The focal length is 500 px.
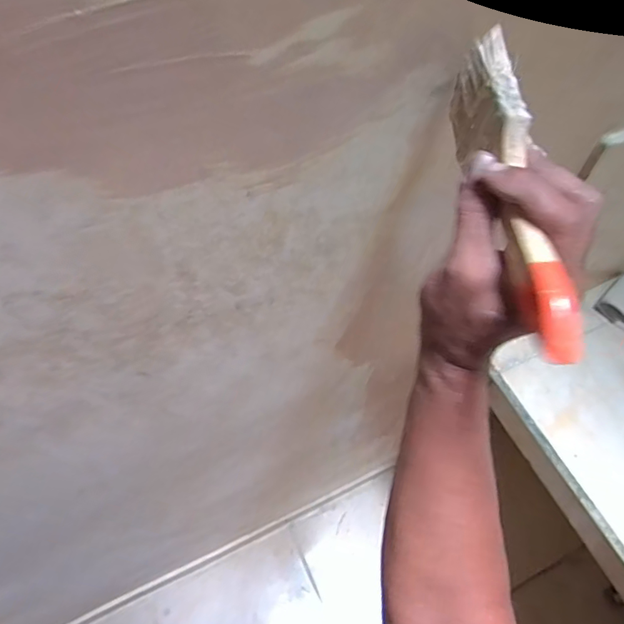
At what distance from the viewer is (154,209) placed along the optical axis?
1.031 ft

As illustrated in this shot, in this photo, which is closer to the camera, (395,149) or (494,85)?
(494,85)

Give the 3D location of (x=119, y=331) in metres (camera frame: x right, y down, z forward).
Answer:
(-0.152, 0.016, 0.391)

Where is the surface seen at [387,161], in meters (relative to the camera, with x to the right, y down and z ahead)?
(0.058, -0.115, 0.378)

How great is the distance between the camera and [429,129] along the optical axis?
0.372 metres

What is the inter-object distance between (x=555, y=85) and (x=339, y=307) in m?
0.311

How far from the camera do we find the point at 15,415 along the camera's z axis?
1.375 ft

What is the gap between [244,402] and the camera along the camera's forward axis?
2.001ft

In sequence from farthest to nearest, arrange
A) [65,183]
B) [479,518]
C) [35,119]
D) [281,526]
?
[281,526]
[479,518]
[65,183]
[35,119]

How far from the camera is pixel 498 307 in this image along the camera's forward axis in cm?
27.7

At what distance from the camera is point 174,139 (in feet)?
0.922

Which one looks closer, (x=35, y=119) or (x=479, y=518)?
(x=35, y=119)

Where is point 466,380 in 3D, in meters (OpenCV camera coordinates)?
(0.099, 0.044, 0.320)

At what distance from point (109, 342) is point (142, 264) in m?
0.089

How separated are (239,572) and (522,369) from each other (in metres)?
0.906

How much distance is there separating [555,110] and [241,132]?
1.211 ft

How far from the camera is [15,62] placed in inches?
8.43

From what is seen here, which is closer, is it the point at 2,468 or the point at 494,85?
the point at 494,85

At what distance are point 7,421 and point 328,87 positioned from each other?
373 mm

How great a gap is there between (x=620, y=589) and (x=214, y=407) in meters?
0.614

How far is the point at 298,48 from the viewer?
270 mm

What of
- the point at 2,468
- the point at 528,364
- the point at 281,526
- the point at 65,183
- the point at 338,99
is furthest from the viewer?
the point at 281,526

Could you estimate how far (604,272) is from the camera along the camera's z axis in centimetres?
90.2
